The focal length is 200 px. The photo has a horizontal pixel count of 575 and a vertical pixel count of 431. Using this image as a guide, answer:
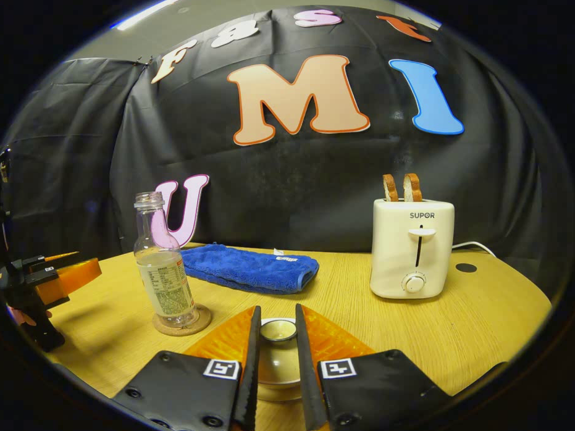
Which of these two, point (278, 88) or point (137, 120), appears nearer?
point (278, 88)

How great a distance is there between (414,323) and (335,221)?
0.396 m

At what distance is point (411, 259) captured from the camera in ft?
0.818

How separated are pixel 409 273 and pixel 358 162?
0.356 m

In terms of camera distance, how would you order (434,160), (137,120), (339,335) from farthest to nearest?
(137,120)
(434,160)
(339,335)

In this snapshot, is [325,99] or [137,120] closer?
[325,99]

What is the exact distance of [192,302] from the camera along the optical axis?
230mm

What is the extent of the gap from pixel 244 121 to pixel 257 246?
18.07 inches

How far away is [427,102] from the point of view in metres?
0.372

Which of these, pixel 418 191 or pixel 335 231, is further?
pixel 335 231

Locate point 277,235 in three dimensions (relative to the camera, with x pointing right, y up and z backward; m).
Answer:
(-0.031, -0.072, -0.621)

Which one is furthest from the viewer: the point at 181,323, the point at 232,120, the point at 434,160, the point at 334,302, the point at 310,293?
the point at 232,120

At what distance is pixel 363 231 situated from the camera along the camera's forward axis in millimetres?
536

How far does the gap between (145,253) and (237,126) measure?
52.2 centimetres

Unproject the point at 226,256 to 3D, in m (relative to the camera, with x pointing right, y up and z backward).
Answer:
(-0.147, -0.113, -0.458)

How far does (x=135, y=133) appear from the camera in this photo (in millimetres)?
726

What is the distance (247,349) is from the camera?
0.254 feet

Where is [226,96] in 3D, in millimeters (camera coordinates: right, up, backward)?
(-205, 468, -543)

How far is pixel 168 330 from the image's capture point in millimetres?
195

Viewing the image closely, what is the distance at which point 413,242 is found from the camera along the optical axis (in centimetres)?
24.6

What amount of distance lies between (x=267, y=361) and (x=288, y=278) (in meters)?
0.236

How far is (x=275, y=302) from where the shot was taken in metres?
0.303

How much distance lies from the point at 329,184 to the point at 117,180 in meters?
1.161
